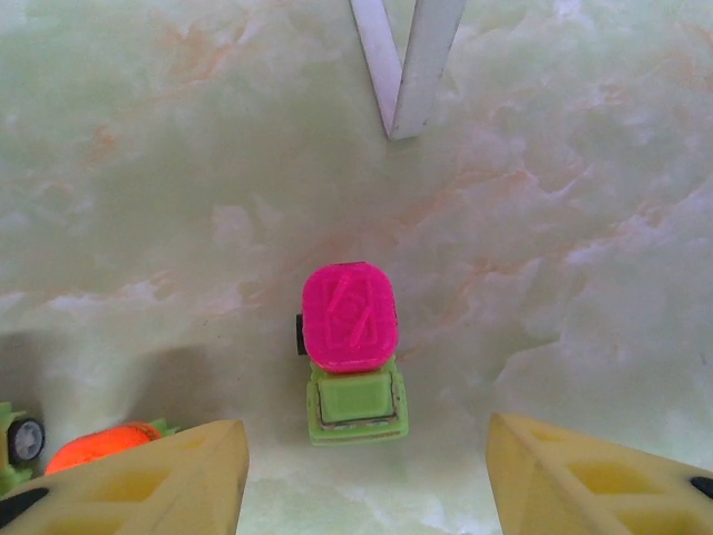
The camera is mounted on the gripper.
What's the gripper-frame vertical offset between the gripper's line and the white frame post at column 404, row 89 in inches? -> up by 2.6
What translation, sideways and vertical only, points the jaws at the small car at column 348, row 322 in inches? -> left by 0.2, then up by 0.5
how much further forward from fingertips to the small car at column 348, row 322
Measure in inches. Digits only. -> 1.1
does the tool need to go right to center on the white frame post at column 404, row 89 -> Yes.
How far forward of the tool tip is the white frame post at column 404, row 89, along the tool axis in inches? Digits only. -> 2.6
